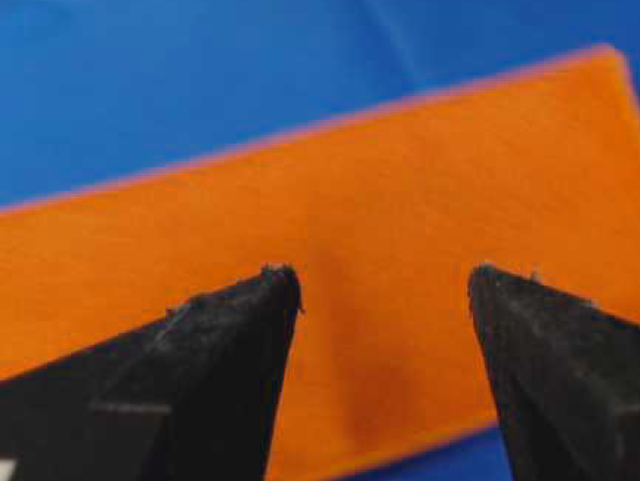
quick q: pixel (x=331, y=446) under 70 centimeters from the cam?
yes
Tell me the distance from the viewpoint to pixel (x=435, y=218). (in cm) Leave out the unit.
37.6
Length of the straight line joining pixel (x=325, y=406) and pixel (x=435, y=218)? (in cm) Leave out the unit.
8.9
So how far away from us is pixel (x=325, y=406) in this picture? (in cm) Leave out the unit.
33.6
